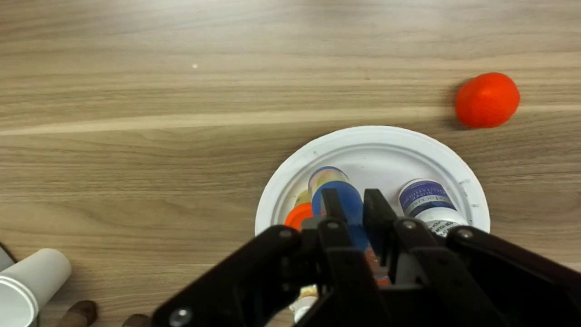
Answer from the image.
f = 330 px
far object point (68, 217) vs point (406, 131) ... Point (68, 217).
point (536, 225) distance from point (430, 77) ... 182 mm.
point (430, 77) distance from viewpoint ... 289 mm.
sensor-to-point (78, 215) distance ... 358 mm.
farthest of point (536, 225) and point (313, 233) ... Point (536, 225).
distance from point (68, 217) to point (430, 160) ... 375 mm.
